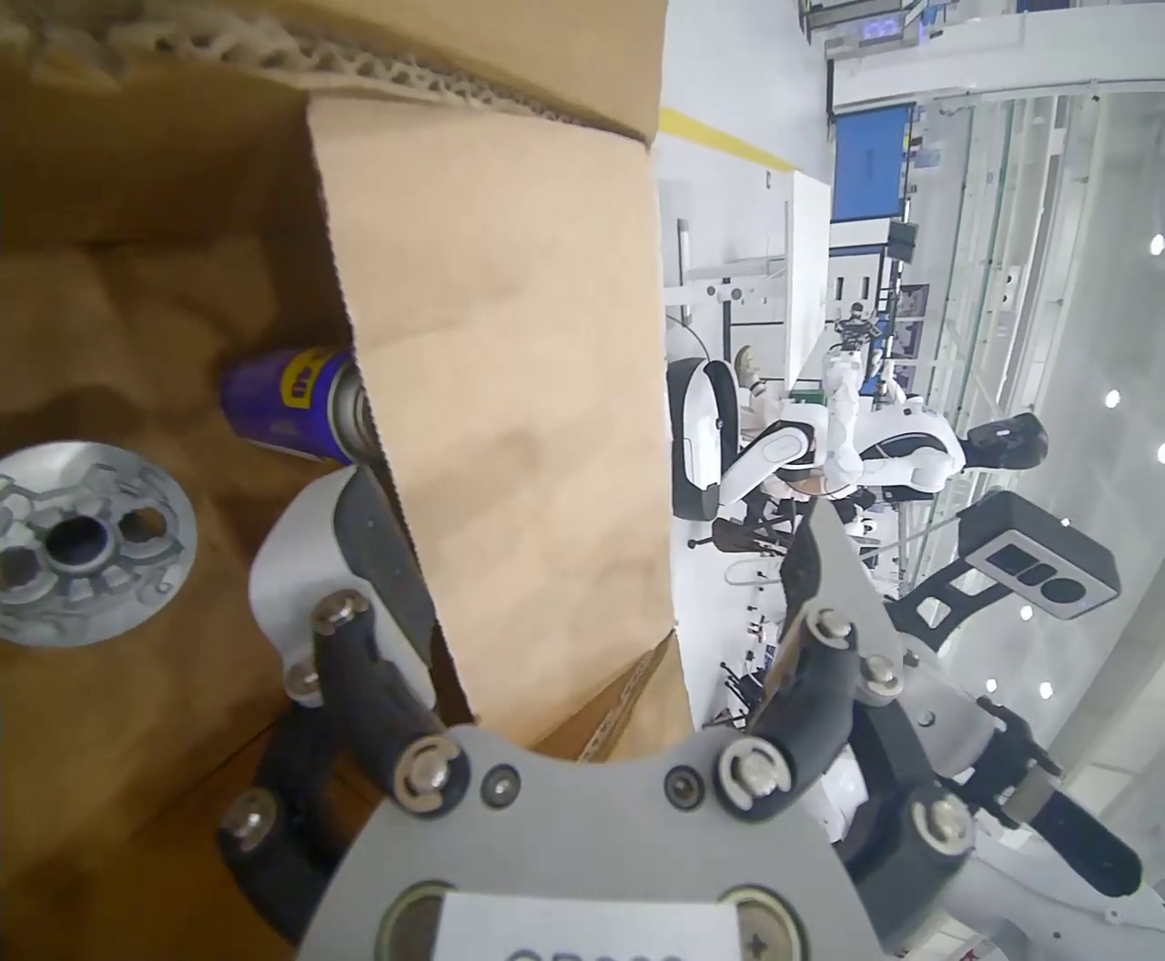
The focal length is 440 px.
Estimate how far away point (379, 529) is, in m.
0.10
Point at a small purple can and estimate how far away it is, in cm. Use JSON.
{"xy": [293, 401], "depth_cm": 13.9}
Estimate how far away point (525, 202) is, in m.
0.11
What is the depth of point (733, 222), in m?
2.67
